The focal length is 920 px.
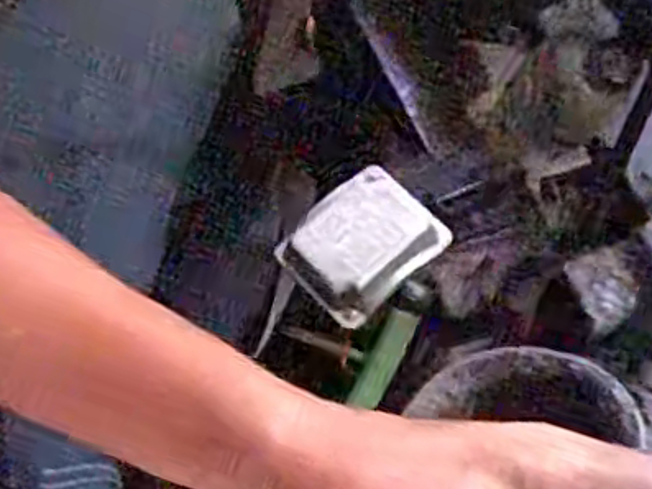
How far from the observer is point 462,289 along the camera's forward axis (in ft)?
1.908

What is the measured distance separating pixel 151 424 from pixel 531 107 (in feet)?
1.309

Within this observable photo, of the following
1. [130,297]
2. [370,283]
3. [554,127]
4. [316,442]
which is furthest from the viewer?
[554,127]

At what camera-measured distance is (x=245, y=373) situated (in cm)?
30.8

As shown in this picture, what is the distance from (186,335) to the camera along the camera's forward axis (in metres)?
0.324

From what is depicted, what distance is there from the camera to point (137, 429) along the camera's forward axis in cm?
31.7

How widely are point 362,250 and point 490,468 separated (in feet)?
0.940

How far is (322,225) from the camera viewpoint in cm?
54.8

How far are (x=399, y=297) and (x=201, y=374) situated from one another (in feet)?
0.821

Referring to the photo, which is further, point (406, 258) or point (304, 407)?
point (406, 258)

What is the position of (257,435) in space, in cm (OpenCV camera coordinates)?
(-2.2, 6.1, 28.8)

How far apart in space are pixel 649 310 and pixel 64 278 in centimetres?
30.2

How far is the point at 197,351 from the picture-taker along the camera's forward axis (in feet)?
1.038

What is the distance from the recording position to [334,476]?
269mm

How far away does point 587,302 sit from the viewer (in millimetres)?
489

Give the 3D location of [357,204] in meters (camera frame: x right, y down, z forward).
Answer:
(0.019, -0.023, 0.554)

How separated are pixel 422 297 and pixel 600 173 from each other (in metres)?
0.147

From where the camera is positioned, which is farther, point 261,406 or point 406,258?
point 406,258

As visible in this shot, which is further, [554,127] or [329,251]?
[554,127]

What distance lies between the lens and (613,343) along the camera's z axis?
1.585ft

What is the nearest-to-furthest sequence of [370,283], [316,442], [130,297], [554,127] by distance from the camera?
[316,442] → [130,297] → [370,283] → [554,127]

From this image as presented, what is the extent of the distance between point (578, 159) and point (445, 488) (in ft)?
1.264

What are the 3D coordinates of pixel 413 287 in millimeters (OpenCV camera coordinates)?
(52, 27, 549)
